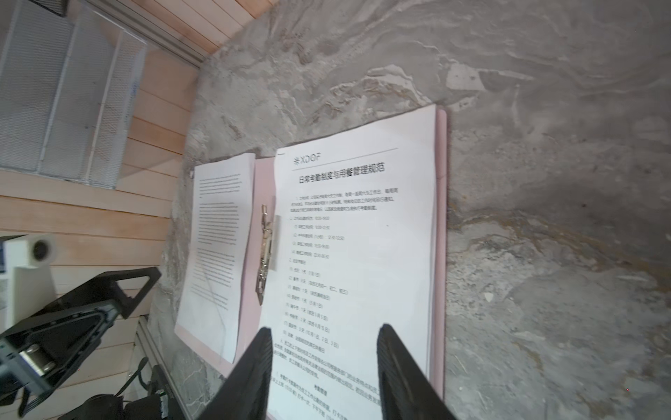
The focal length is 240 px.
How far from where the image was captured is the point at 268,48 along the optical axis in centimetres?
42.5

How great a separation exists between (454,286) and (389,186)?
93mm

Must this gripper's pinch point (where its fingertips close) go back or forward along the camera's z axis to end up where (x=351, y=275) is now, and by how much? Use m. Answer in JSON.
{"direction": "forward", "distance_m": 0.137}

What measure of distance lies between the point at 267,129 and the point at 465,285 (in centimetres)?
33.5

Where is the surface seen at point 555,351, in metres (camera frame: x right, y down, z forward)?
(0.139, 0.079, 0.137)

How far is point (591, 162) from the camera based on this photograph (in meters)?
0.140

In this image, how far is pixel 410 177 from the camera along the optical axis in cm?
20.7

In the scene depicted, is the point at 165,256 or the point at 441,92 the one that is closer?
the point at 441,92

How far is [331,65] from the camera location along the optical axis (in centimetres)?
30.6

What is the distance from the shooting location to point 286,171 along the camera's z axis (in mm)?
323

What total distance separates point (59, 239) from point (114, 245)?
0.103m

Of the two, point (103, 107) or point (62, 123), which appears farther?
point (103, 107)

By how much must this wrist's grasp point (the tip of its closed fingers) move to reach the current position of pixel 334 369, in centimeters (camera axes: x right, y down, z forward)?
(1.6, 9.8, 13.3)

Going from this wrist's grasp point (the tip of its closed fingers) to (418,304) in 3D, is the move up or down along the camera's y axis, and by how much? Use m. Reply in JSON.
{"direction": "down", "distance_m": 0.023}

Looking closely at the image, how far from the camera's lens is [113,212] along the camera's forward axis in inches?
24.62

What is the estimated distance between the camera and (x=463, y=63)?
0.648ft

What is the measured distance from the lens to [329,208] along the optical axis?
26.6 centimetres

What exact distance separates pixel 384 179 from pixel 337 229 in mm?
70

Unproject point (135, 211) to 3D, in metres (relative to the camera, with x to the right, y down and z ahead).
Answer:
(-0.517, 0.015, 0.660)

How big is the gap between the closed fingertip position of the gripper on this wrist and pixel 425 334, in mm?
127

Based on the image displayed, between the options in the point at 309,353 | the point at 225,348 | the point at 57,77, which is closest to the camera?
the point at 309,353

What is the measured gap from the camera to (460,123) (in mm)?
192

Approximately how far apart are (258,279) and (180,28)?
663 millimetres

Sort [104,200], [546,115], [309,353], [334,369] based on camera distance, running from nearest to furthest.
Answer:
1. [546,115]
2. [334,369]
3. [309,353]
4. [104,200]

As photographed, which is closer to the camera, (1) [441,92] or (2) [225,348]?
(1) [441,92]

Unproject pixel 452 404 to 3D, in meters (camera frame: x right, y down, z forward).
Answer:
(0.094, 0.130, 0.165)

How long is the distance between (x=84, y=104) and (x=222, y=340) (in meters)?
0.534
